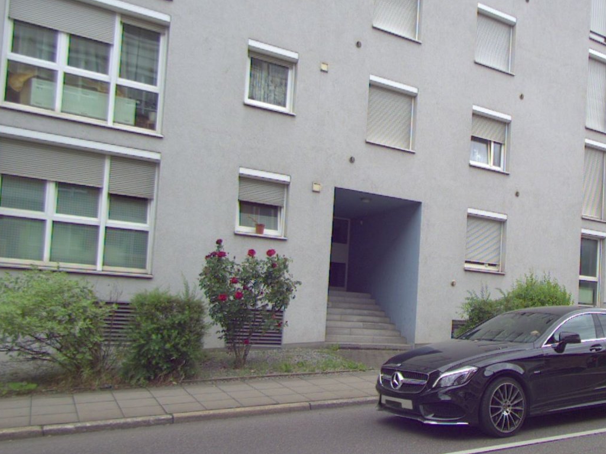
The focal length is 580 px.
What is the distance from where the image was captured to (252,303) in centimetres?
1102

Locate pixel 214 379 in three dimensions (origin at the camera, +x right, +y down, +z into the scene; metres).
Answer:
(-1.40, 2.37, 9.49)

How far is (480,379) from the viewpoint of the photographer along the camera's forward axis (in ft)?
21.0

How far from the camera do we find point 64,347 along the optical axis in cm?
931

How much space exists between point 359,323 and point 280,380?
5.88m

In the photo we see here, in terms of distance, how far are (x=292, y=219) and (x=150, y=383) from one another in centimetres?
533

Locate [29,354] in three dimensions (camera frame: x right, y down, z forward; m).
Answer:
(-4.18, 1.92, 9.60)

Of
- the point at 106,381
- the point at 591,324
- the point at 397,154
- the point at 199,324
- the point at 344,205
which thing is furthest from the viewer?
the point at 344,205

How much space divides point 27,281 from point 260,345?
4798mm

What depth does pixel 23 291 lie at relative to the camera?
9067 millimetres

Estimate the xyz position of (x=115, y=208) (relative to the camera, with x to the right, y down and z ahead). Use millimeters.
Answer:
(-3664, -320, 12295)

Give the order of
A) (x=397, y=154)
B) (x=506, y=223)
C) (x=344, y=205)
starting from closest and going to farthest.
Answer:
1. (x=397, y=154)
2. (x=506, y=223)
3. (x=344, y=205)

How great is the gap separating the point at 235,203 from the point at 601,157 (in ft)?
38.4

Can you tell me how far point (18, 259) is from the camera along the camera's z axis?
11.5 meters

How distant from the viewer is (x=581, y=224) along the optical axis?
17091 mm

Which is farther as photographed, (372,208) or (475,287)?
(372,208)

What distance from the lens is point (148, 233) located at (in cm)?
1239

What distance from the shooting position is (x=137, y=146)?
1231 centimetres

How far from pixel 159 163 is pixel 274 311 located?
3.82 meters

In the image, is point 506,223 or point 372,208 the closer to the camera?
point 506,223

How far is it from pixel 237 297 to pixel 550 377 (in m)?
6.09

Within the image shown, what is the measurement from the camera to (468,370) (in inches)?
261

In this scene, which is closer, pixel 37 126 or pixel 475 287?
pixel 37 126
